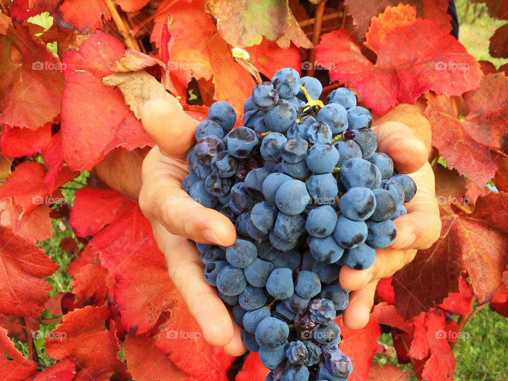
* **sensor-to-red vine leaf at pixel x=399, y=62 distance:** 452 millimeters.
* **nearest to cam (the bunch of grapes at pixel x=295, y=238|the spot at x=7, y=211):** The bunch of grapes at pixel x=295, y=238.
* **the spot at x=415, y=52 depth value:** 453 millimeters.
* **camera range to the spot at x=27, y=44:** 451 millimeters.
* **Distance (the bunch of grapes at pixel x=295, y=238, the red vine leaf at pixel x=399, y=62):** 170 millimeters.
* **camera range to the spot at x=106, y=6:** 431 millimeters.
* **the spot at x=27, y=44 to the spot at x=7, y=211 dist:** 115 millimeters.
